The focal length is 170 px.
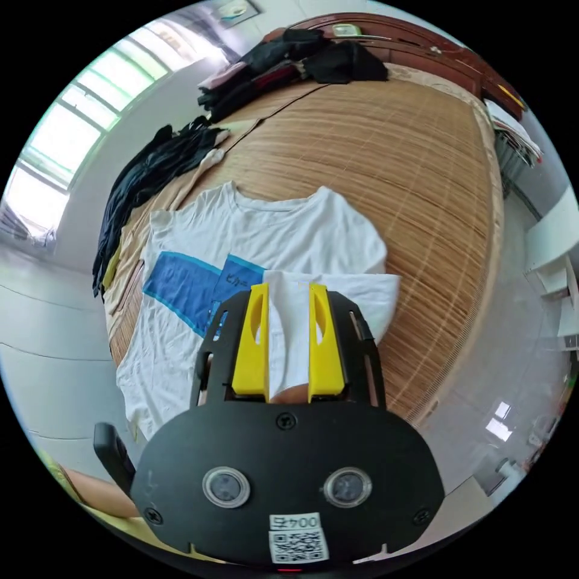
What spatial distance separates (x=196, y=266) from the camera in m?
0.369

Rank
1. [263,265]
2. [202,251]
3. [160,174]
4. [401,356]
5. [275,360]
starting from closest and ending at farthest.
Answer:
[401,356] < [275,360] < [263,265] < [202,251] < [160,174]

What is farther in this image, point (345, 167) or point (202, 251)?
point (202, 251)

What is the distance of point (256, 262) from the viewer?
31.5 centimetres

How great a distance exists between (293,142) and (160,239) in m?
0.511

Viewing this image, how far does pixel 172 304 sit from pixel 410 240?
0.542 meters

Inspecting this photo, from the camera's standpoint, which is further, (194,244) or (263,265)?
(194,244)

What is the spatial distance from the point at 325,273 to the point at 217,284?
22.5 cm

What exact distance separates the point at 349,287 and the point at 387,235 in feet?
0.375

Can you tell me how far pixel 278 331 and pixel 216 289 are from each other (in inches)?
6.62

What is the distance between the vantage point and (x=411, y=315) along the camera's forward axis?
212 millimetres

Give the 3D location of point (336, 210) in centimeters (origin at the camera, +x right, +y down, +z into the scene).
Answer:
(8.0, -14.9, 27.5)

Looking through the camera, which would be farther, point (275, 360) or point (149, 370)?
point (149, 370)

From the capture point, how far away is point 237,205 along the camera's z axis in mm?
364

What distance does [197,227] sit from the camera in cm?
39.7

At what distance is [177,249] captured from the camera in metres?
0.406

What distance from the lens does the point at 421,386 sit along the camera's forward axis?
18.6cm

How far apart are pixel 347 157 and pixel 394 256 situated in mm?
268

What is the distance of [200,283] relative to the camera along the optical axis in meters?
0.353

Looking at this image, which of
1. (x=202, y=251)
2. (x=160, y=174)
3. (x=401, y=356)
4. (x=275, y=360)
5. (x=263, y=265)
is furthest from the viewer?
(x=160, y=174)

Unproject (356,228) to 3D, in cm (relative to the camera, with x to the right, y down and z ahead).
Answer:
(10.9, -11.0, 25.8)

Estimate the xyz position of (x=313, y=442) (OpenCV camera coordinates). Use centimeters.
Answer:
(0.7, 4.5, 3.9)

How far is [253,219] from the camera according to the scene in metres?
0.337
